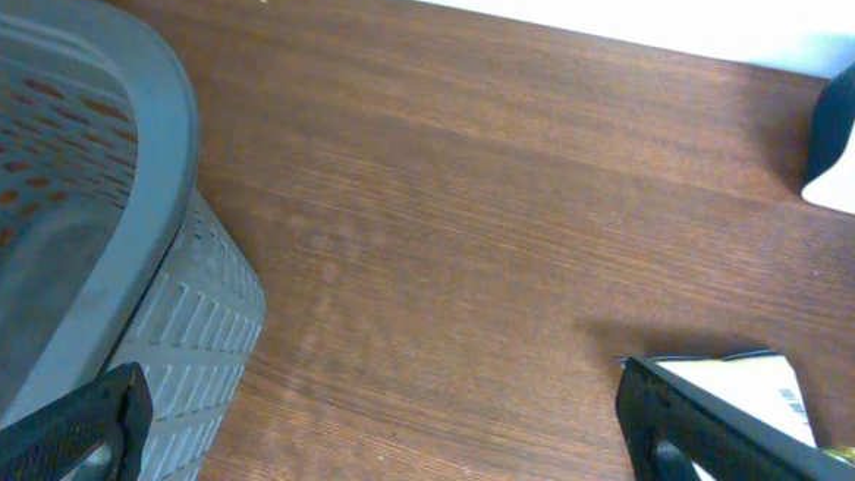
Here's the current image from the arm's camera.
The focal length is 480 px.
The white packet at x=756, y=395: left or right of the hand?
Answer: right
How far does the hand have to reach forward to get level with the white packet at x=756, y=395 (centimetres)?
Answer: 18.9
